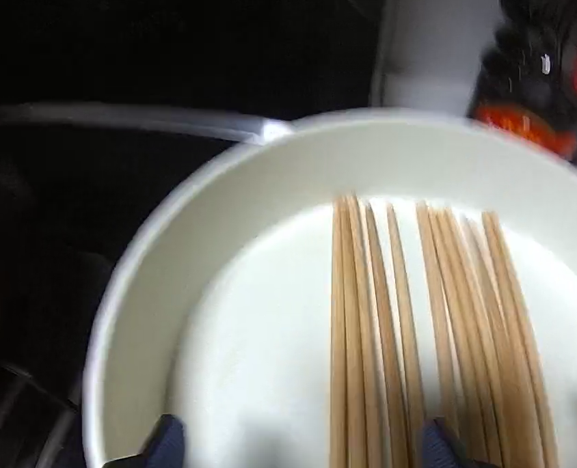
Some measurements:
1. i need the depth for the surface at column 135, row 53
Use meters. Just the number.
0.330
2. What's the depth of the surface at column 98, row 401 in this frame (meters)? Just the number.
0.123
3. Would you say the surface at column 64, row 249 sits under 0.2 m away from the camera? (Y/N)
N
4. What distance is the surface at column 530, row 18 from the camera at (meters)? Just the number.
0.200
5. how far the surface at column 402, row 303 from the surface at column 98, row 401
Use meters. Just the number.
0.156
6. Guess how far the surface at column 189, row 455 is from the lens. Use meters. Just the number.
0.163
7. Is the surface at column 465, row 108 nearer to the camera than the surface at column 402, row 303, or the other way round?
surface at column 402, row 303
